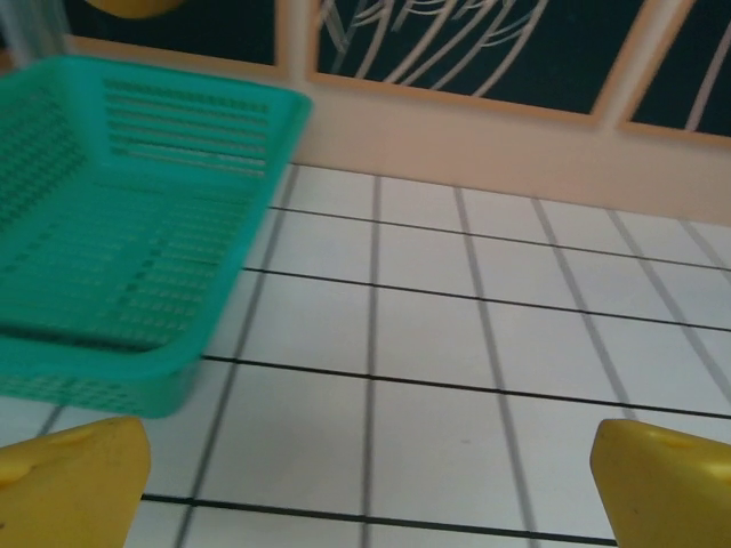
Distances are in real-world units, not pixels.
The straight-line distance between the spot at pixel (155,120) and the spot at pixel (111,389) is 321 mm.
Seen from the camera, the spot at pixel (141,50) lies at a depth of 468 mm.
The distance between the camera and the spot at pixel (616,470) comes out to 87 mm.
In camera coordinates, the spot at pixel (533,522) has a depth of 271 mm.
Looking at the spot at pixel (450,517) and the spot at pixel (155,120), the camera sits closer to the spot at pixel (450,517).
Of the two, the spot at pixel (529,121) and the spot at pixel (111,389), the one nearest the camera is the spot at pixel (111,389).
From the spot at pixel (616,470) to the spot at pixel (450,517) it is 209 mm.
